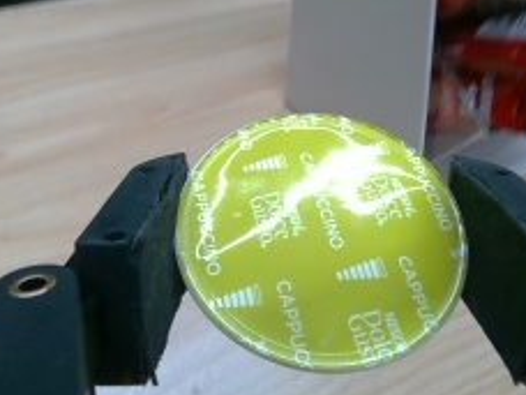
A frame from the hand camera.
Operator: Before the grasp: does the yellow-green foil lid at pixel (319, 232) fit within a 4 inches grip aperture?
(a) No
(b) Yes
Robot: (b)
